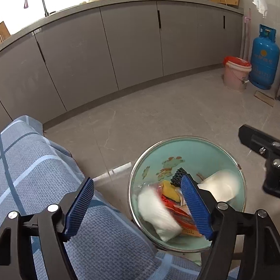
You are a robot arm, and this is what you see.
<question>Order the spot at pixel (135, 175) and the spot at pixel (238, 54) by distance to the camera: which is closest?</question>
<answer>spot at pixel (135, 175)</answer>
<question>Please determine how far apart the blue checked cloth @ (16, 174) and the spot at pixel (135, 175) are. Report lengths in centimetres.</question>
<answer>20.3</answer>
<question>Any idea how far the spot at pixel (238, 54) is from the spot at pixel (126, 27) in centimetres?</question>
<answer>148.9</answer>
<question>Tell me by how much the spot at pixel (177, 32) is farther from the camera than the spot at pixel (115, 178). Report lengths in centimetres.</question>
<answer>22.8</answer>
